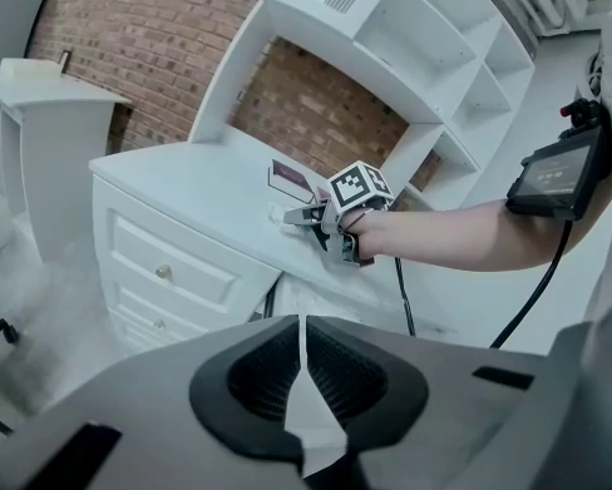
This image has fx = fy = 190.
the spot at (157, 226) depth = 268 mm
the spot at (457, 152) depth from viewpoint = 579 mm
the spot at (404, 251) camera depth = 259 mm
the spot at (136, 224) distance from viewpoint = 267 mm
distance to the spot at (213, 152) minus distance to the spot at (198, 251) = 252 mm
